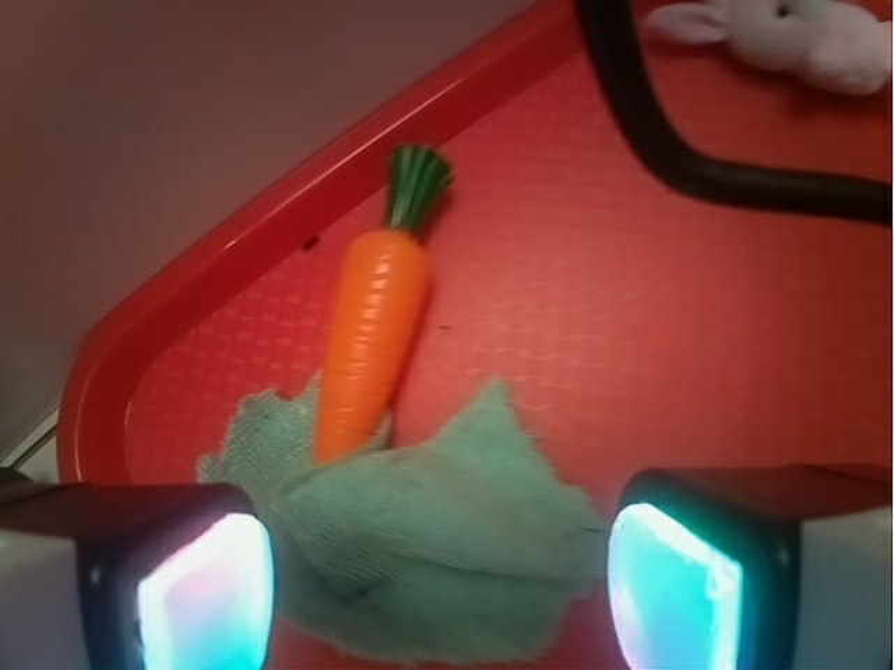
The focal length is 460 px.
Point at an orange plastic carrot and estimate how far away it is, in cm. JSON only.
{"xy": [372, 335], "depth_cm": 14.0}
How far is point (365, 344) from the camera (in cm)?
13.9
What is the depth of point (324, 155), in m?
0.17
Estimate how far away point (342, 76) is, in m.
0.15
